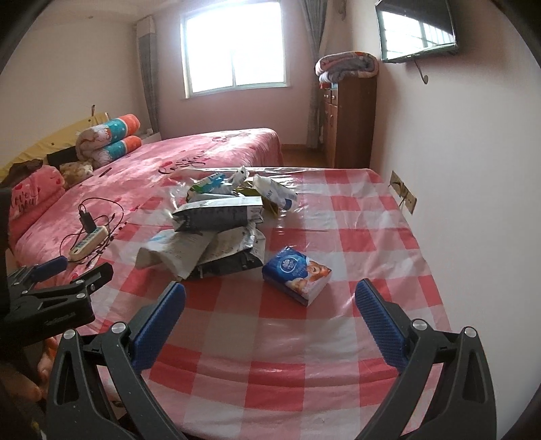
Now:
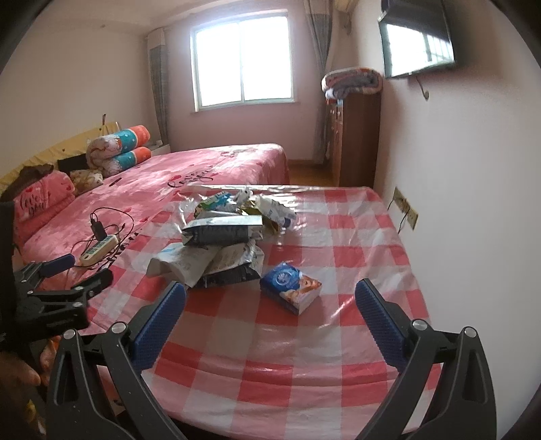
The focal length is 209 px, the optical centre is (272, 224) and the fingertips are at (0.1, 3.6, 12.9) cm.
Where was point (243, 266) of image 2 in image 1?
[243, 253]
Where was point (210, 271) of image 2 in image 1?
[206, 260]
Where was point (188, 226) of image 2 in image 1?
[179, 210]
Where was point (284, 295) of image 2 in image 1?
[291, 285]
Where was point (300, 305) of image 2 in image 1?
[309, 294]
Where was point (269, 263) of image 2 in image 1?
[271, 249]
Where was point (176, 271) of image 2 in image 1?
[167, 261]
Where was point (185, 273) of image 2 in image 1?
[177, 263]
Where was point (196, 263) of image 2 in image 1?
[190, 251]
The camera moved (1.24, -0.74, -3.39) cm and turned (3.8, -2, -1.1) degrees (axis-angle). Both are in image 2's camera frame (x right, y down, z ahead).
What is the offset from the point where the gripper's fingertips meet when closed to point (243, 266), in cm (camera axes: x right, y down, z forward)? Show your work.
Same point in image 1: (243, 253)
Lens distortion: small
Without the rotation = (243, 253) rotated by (-3.8, 2, 1.1) degrees = (249, 267)
Parallax in x = 249 - 243 = 6 px, too small to triangulate
Estimated depth ≈ 27.4 cm
Right of the camera ≈ -3.9 cm
Down from the camera ≈ 5.7 cm
Offset = (right, down, depth) - fingertips = (-3.9, 5.7, 27.4) - (0.1, 3.6, 12.9) = (-4.0, 2.1, 14.5) cm
Between the fingers? no
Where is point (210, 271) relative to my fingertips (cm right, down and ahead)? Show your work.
Same point in image 1: (206, 260)
Lens distortion: small
Without the rotation = (206, 260) rotated by (-3.8, 2, 1.1) degrees = (212, 273)
Parallax in x = 212 - 210 = 2 px, too small to triangulate
Estimated depth ≈ 28.4 cm
Right of the camera ≈ -8.8 cm
Down from the camera ≈ 6.7 cm
Offset = (right, down, depth) - fingertips = (-8.8, 6.7, 28.4) - (0.1, 3.6, 12.9) = (-8.9, 3.1, 15.5) cm
Between the fingers? no
